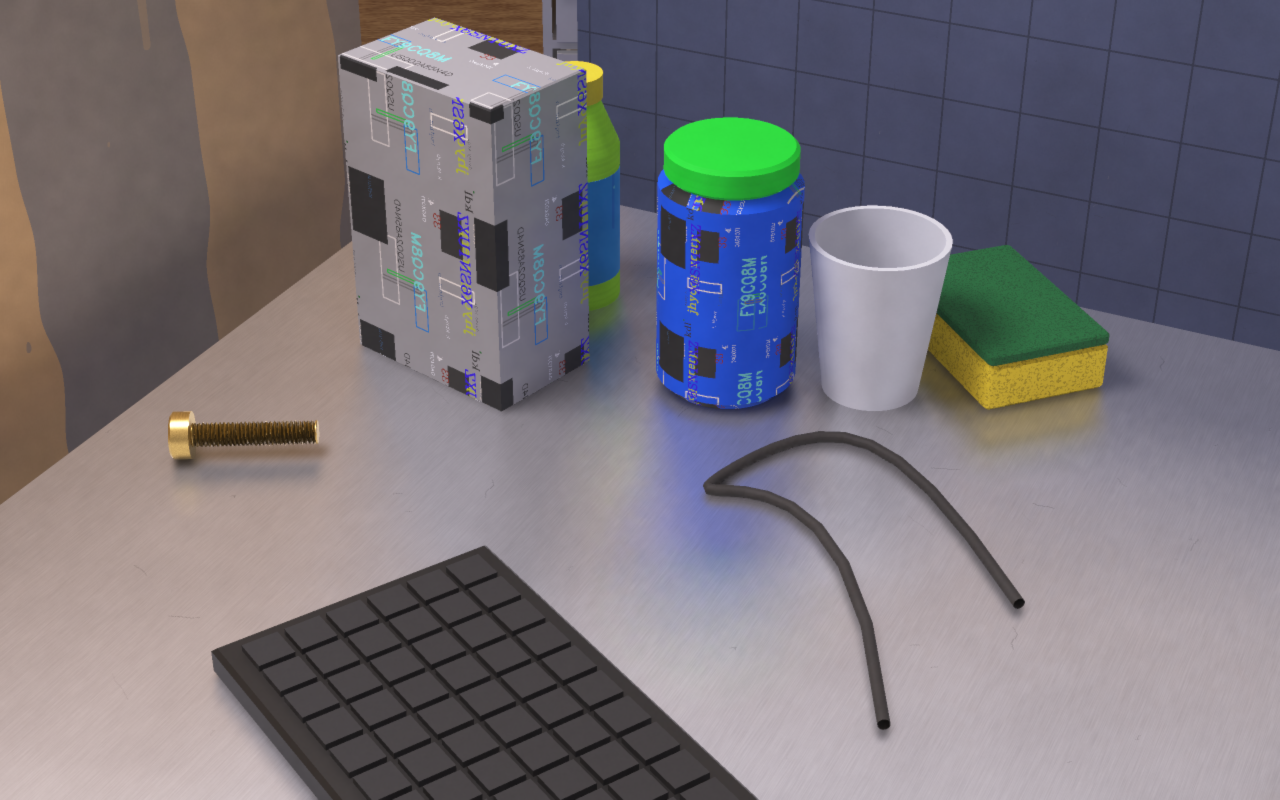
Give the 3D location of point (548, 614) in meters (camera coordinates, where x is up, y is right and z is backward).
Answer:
(-0.089, -0.038, -0.854)

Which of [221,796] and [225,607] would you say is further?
[225,607]

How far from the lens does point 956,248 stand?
4.416 feet

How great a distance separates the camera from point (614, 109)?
1413mm

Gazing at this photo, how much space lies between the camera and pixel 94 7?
3.361ft

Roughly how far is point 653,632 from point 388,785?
151 millimetres

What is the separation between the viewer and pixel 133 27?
3.463ft

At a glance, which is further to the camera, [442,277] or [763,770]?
[442,277]

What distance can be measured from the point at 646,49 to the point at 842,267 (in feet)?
1.481

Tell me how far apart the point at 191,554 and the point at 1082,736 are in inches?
15.44

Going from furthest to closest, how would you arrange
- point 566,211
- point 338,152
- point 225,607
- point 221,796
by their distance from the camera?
point 338,152, point 566,211, point 225,607, point 221,796

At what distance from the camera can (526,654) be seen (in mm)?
827

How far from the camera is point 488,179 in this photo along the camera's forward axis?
3.118 feet

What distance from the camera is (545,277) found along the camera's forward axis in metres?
1.004

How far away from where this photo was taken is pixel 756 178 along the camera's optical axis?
3.120ft

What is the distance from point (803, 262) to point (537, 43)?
2.319 metres

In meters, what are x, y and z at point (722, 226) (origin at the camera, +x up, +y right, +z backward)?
(0.081, 0.038, -0.959)
